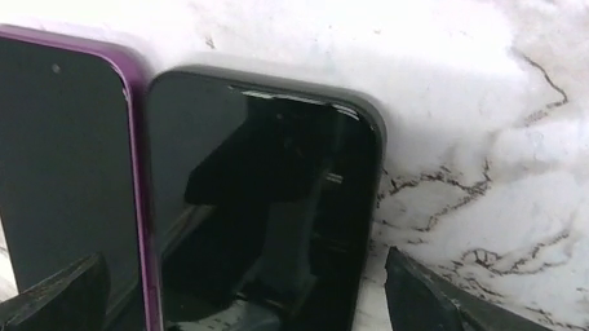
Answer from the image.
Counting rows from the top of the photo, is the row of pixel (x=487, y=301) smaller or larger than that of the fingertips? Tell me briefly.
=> The row number is larger for pixel (x=487, y=301).
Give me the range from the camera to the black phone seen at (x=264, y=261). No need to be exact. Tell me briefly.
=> 16 cm, roughly.
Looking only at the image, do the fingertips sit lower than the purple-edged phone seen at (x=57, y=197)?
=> Yes.
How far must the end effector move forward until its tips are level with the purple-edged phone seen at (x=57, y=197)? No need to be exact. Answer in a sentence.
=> It's 4 cm.
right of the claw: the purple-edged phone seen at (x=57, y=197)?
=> No
